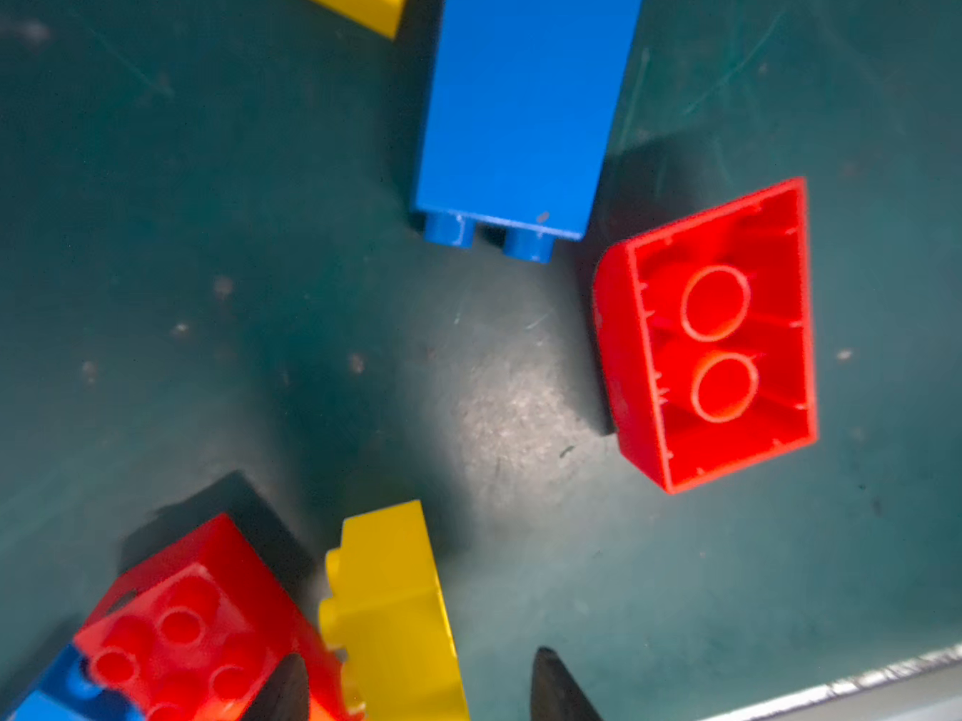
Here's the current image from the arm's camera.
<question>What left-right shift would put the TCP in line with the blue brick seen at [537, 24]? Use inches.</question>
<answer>0.8 inches right</answer>
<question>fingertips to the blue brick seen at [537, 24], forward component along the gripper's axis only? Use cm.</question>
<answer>3.1 centimeters</answer>
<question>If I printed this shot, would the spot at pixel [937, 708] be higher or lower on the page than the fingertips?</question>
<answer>lower</answer>
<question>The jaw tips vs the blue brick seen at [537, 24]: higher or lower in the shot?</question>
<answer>lower</answer>
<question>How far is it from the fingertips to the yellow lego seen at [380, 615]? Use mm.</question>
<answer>13 millimeters</answer>
